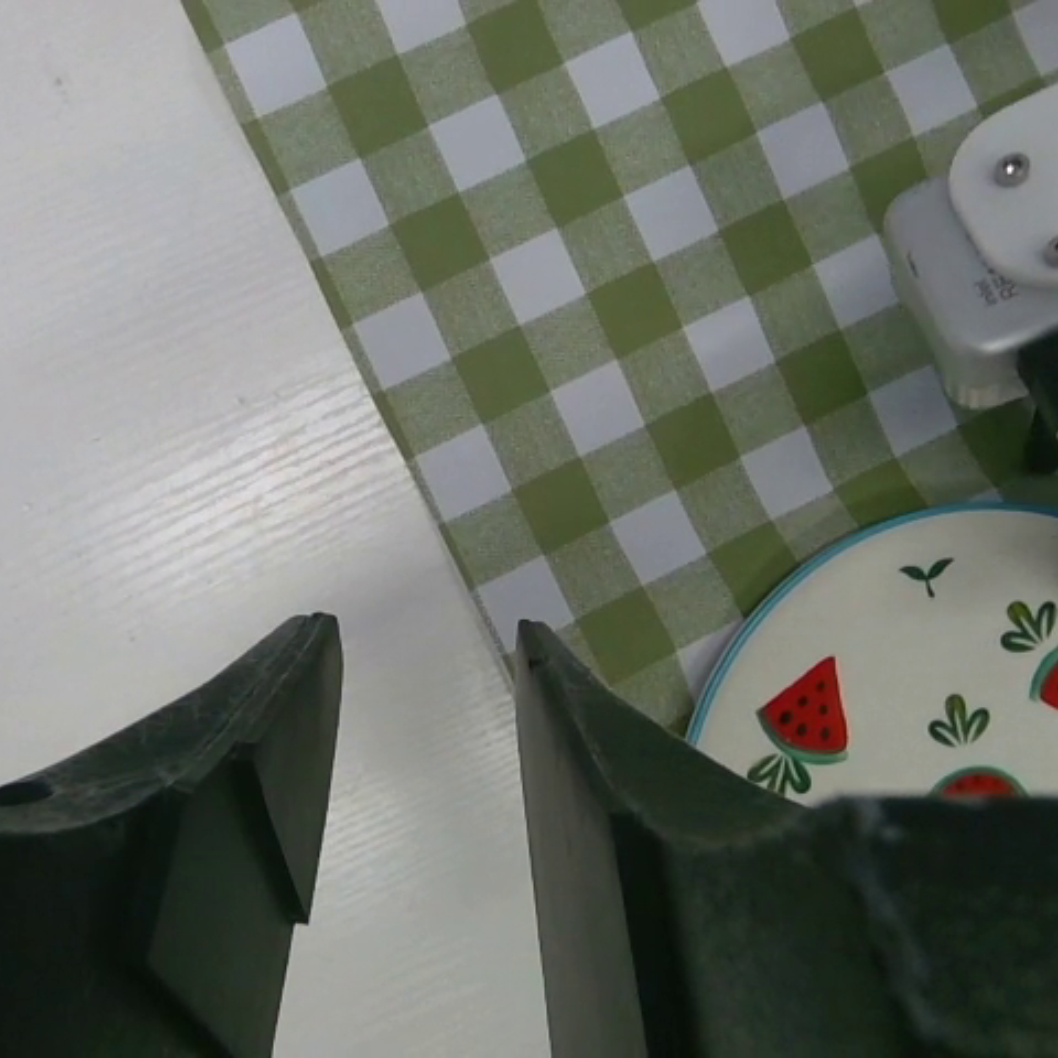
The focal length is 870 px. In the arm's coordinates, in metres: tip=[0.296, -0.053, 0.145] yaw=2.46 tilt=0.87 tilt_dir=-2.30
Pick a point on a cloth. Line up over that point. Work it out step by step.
Cloth: at (585, 219)
Going straight down, the gripper lands at: (418, 578)
Error right in the picture ≈ 0.056 m
Error up in the picture ≈ 0.119 m
Picture right, in the arm's axes = (cos(yaw), sin(yaw)) = (cos(2.46), sin(2.46)) = (-0.777, 0.630)
Picture up, in the arm's axes = (-sin(yaw), cos(yaw)) = (-0.630, -0.777)
Move = error right × picture right + error up × picture up = 0.056 × (-0.777, 0.630) + 0.119 × (-0.630, -0.777) = (-0.118, -0.057) m
Goal = tip + move = (0.296, -0.053) + (-0.118, -0.057) = (0.178, -0.110) m
Length of the move = √((-0.118)² + (-0.057)²) = 0.131 m
Already lined up (within 0.02 m)? 0.131 ≥ 0.02, so no
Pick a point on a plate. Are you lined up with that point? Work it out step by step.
Plate: at (942, 655)
Going straight down, the gripper lands at: (418, 578)
Error right in the picture ≈ 0.179 m
Error up in the picture ≈ -0.026 m
Picture right, in the arm's axes = (cos(yaw), sin(yaw)) = (cos(2.46), sin(2.46)) = (-0.777, 0.630)
Picture up, in the arm's axes = (-sin(yaw), cos(yaw)) = (-0.630, -0.777)
Move = error right × picture right + error up × picture up = 0.179 × (-0.777, 0.630) + (-0.026) × (-0.630, -0.777) = (-0.123, 0.133) m
Goal = tip + move = (0.296, -0.053) + (-0.123, 0.133) = (0.173, 0.080) m
Length of the move = √((-0.123)² + 0.133²) = 0.181 m
Lined up (within 0.02 m)? 0.181 ≥ 0.02, so no
